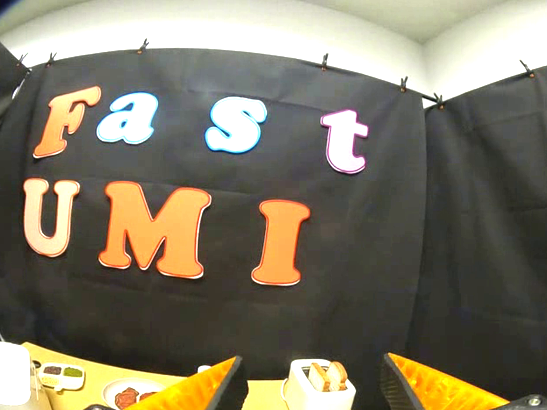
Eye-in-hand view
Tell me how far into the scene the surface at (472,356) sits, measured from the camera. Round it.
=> about 0.60 meters
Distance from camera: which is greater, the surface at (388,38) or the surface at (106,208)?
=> the surface at (388,38)
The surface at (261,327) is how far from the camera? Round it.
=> about 0.85 meters
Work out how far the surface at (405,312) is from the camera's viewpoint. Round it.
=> about 0.92 meters
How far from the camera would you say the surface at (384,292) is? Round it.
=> about 0.93 meters
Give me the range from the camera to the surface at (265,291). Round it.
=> about 0.87 meters
